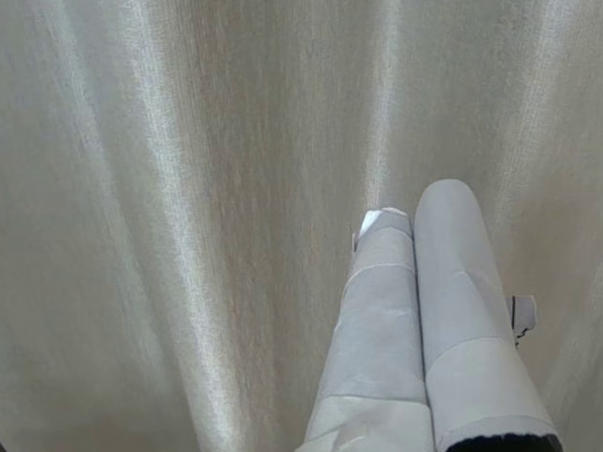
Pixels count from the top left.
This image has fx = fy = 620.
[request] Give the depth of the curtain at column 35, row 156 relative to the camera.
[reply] The depth is 50.7 cm.
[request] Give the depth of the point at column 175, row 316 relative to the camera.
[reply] The depth is 61.5 cm.
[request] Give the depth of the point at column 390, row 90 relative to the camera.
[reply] The depth is 45.4 cm.
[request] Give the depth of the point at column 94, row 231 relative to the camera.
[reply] The depth is 55.5 cm.
